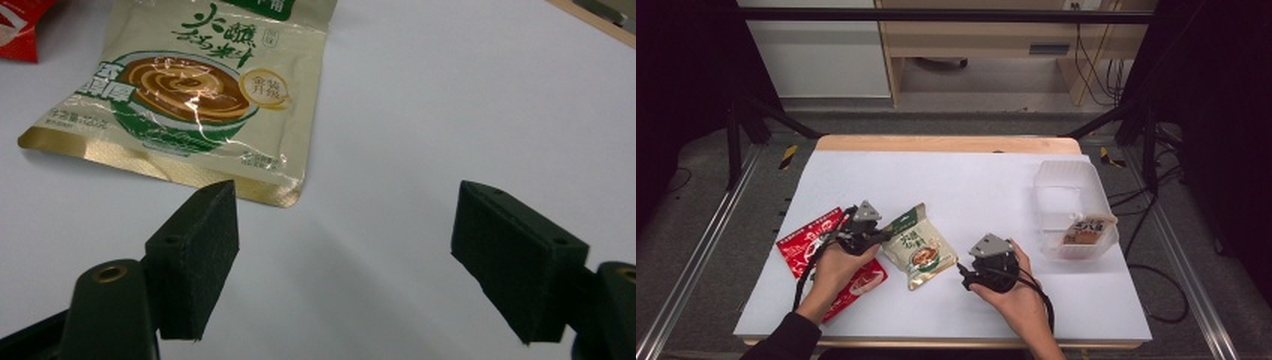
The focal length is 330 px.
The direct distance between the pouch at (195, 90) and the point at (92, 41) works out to 9 centimeters.
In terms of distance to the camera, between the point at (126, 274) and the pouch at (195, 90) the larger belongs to the pouch at (195, 90).
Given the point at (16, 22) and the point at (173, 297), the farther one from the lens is the point at (16, 22).
